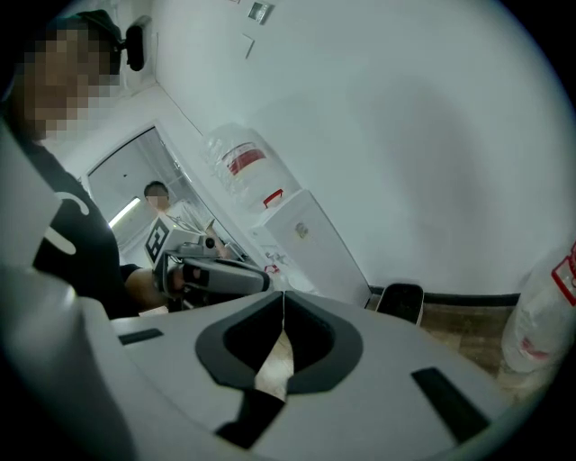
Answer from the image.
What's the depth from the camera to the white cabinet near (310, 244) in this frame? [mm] 611 mm.
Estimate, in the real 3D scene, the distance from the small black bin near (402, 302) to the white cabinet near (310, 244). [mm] 571 mm.
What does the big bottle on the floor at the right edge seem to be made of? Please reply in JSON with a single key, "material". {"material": "clear plastic"}
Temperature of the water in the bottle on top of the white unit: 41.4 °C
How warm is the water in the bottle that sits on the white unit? The water in that bottle is at 41.4 °C.
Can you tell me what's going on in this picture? A fisheye view past dark gripper jaws shows a white-walled room with a person in a dark top beside a handheld device, another person in the background, and large water bottles near a white cabinet-like unit.
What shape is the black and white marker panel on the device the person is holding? It is roughly square.
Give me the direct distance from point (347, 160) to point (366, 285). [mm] 798 mm.
